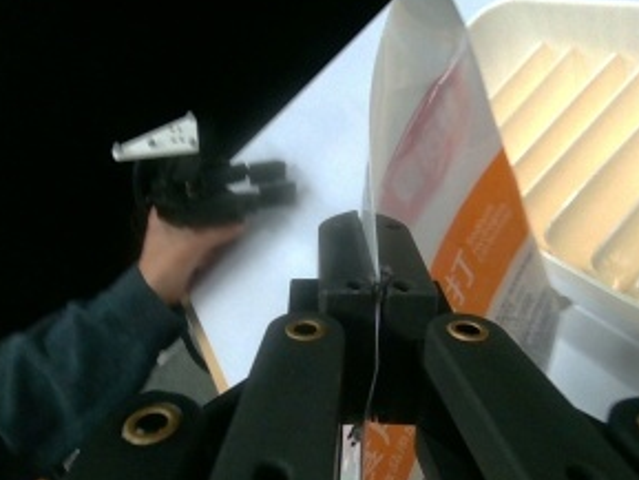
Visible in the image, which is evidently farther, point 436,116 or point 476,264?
point 476,264

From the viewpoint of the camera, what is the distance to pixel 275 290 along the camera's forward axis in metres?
0.449

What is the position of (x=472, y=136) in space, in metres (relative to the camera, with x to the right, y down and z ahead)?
(0.047, -0.032, 0.149)

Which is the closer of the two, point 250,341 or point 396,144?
point 396,144

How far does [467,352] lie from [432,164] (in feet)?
0.260

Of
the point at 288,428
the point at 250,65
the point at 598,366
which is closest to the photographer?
the point at 288,428

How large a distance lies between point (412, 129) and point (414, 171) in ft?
0.037

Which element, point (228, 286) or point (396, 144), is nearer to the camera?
point (396, 144)

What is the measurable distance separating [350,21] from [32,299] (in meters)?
1.114

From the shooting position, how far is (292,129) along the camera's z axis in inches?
23.40

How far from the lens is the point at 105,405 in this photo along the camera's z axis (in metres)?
0.469

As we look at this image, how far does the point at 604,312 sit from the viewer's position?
0.282 m

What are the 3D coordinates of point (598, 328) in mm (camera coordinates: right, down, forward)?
(161, 51, 281)

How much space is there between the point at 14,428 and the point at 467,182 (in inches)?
19.19

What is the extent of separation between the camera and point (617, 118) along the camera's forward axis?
30.7 centimetres

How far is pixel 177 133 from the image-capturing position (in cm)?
43.4

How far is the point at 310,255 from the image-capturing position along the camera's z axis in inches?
17.70

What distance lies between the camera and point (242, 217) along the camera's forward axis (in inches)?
18.44

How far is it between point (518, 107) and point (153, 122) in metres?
1.009

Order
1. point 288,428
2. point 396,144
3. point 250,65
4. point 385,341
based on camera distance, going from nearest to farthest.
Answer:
point 288,428
point 385,341
point 396,144
point 250,65

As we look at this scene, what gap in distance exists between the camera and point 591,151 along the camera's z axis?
0.309 metres

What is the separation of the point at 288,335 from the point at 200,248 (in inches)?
16.54

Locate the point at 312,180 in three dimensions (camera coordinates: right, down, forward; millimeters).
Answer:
(-7, -65, 517)
